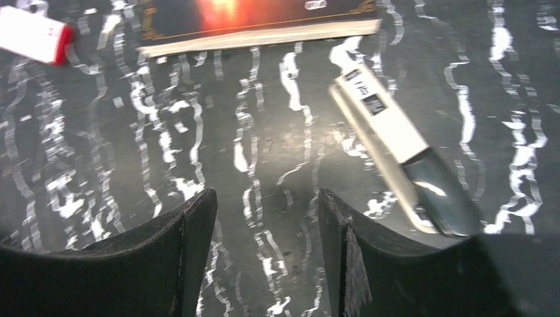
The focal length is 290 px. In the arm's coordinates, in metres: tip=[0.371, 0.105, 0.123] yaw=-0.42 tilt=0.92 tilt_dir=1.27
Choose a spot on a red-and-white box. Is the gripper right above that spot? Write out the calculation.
Red-and-white box: pixel (35, 36)
Going straight down, the gripper lands at: (288, 185)
Gap right in the image ≈ -0.242 m
Gap up in the image ≈ 0.145 m
Image right, in the arm's axes = (cos(yaw), sin(yaw)) = (cos(-0.42), sin(-0.42)) = (0.913, -0.408)
Image up, in the arm's axes = (-sin(yaw), cos(yaw)) = (0.408, 0.913)
Move = gap right * image right + gap up * image up = -0.242 * (0.913, -0.408) + 0.145 * (0.408, 0.913) = (-0.162, 0.231) m
Target = tip + move = (0.371, 0.105) + (-0.162, 0.231) = (0.209, 0.336) m
Distance to move = sqrt((-0.162)^2 + 0.231^2) = 0.282 m
Lined up (within 0.02 m)? 0.282 >= 0.02, so no
